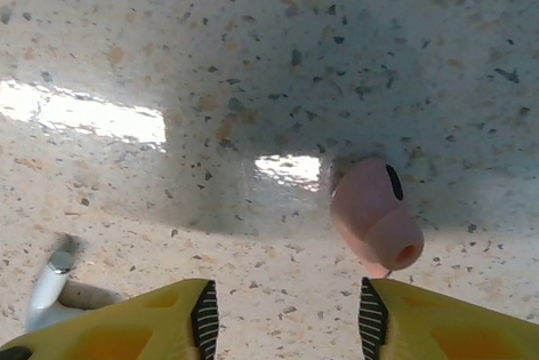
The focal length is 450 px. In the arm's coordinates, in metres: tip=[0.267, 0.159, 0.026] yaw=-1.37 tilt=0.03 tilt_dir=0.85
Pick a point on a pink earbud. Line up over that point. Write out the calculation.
Pink earbud: at (375, 222)
Going straight down, the gripper lands at: (288, 248)
Error right in the image ≈ 0.018 m
Error up in the image ≈ 0.017 m
Image right, in the arm's axes = (cos(yaw), sin(yaw)) = (cos(-1.37), sin(-1.37)) = (0.199, -0.980)
Image up, in the arm's axes = (-sin(yaw), cos(yaw)) = (0.980, 0.199)
Move = error right * image right + error up * image up = 0.018 * (0.199, -0.980) + 0.017 * (0.980, 0.199) = (0.020, -0.014) m
Target = tip + move = (0.267, 0.159) + (0.020, -0.014) = (0.287, 0.145) m
Distance to move = sqrt(0.020^2 + (-0.014)^2) = 0.024 m
Lined up before moving (within 0.02 m)? 0.024 >= 0.02, so no
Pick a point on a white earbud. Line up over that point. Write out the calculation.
White earbud: at (49, 287)
Going straight down, the gripper lands at: (288, 248)
Error right in the image ≈ -0.059 m
Error up in the image ≈ -0.009 m
Image right, in the arm's axes = (cos(yaw), sin(yaw)) = (cos(-1.37), sin(-1.37)) = (0.199, -0.980)
Image up, in the arm's axes = (-sin(yaw), cos(yaw)) = (0.980, 0.199)
Move = error right * image right + error up * image up = -0.059 * (0.199, -0.980) + (-0.009) * (0.980, 0.199) = (-0.021, 0.056) m
Target = tip + move = (0.267, 0.159) + (-0.021, 0.056) = (0.246, 0.215) m
Distance to move = sqrt((-0.021)^2 + 0.056^2) = 0.060 m
Lined up before moving (within 0.02 m)? 0.060 >= 0.02, so no
